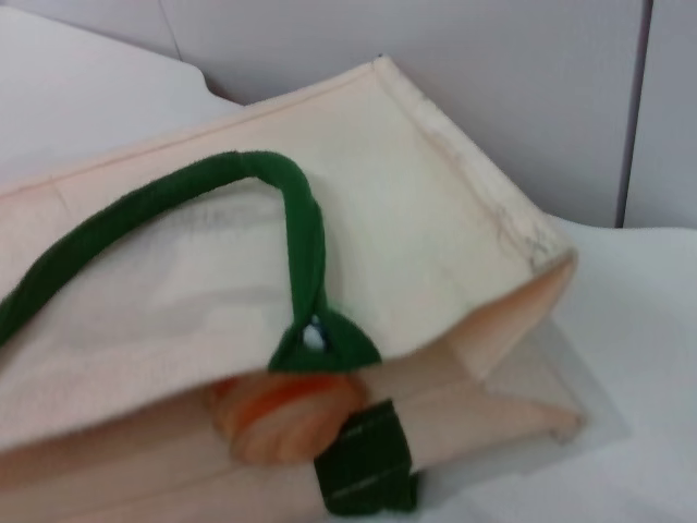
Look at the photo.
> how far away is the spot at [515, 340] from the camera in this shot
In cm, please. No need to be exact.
It's 28 cm away.
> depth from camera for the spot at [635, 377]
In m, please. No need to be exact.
Somewhere near 0.26 m.
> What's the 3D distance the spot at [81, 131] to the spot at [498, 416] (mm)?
422 mm
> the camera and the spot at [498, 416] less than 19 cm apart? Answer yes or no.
no
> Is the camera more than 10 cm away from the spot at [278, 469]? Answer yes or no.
yes
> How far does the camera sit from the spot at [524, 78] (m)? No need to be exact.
The depth is 0.35 m.
